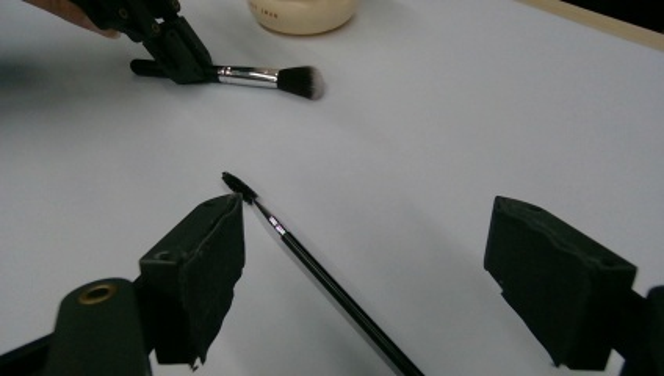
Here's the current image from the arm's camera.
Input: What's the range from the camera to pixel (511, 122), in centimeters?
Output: The estimated depth of pixel (511, 122) from the camera is 23.1 cm.
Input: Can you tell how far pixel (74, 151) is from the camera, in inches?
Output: In this image, the depth of pixel (74, 151) is roughly 8.6 in.
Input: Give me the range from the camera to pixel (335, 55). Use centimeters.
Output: Pixel (335, 55) is at a depth of 28.3 cm.
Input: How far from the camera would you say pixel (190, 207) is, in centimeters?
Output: In this image, the depth of pixel (190, 207) is roughly 18.9 cm.
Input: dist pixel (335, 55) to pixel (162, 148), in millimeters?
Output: Straight-line distance, pixel (335, 55) to pixel (162, 148): 155 mm.
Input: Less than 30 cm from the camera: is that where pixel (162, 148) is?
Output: Yes.
